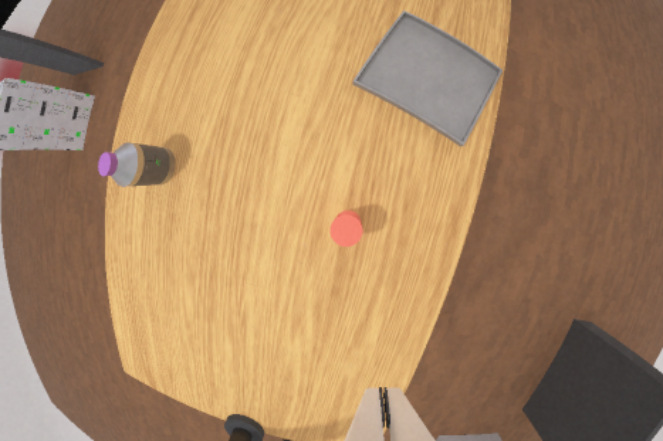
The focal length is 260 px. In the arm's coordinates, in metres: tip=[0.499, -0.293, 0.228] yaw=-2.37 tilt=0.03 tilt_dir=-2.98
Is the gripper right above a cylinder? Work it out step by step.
Cylinder: at (347, 229)
Spot straight below the gripper: (363, 247)
Gap right in the picture ≈ -0.021 m
Gap up in the picture ≈ 0.034 m
Picture right, in the arm's axes = (cos(yaw), sin(yaw)) = (cos(-2.37), sin(-2.37)) = (-0.717, -0.697)
Picture up, in the arm's axes = (-sin(yaw), cos(yaw)) = (0.697, -0.717)
Move = gap right · picture right + gap up · picture up = -0.021 · (-0.717, -0.697) + 0.034 · (0.697, -0.717) = (0.039, -0.010) m
Target = tip + move = (0.499, -0.293) + (0.039, -0.010) = (0.538, -0.303) m
Distance to move = √(0.039² + (-0.010)²) = 0.040 m
Lined up (within 0.02 m)? 0.040 ≥ 0.02, so no
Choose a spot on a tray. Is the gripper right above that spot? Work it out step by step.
Tray: at (430, 77)
Spot straight below the gripper: (363, 247)
Gap right in the picture ≈ 0.087 m
Gap up in the picture ≈ 0.247 m
Picture right, in the arm's axes = (cos(yaw), sin(yaw)) = (cos(-2.37), sin(-2.37)) = (-0.717, -0.697)
Picture up, in the arm's axes = (-sin(yaw), cos(yaw)) = (0.697, -0.717)
Move = gap right · picture right + gap up · picture up = 0.087 · (-0.717, -0.697) + 0.247 · (0.697, -0.717) = (0.110, -0.238) m
Target = tip + move = (0.499, -0.293) + (0.110, -0.238) = (0.609, -0.531) m
Distance to move = √(0.110² + (-0.238)²) = 0.262 m
Lined up (within 0.02 m)? 0.262 ≥ 0.02, so no
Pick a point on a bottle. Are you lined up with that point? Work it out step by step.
Bottle: at (138, 165)
Spot straight below the gripper: (363, 247)
Gap right in the picture ≈ -0.297 m
Gap up in the picture ≈ 0.123 m
Picture right, in the arm's axes = (cos(yaw), sin(yaw)) = (cos(-2.37), sin(-2.37)) = (-0.717, -0.697)
Picture up, in the arm's axes = (-sin(yaw), cos(yaw)) = (0.697, -0.717)
Move = gap right · picture right + gap up · picture up = -0.297 · (-0.717, -0.697) + 0.123 · (0.697, -0.717) = (0.299, 0.119) m
Target = tip + move = (0.499, -0.293) + (0.299, 0.119) = (0.798, -0.174) m
Distance to move = √(0.299² + 0.119²) = 0.322 m
Lined up (within 0.02 m)? 0.322 ≥ 0.02, so no
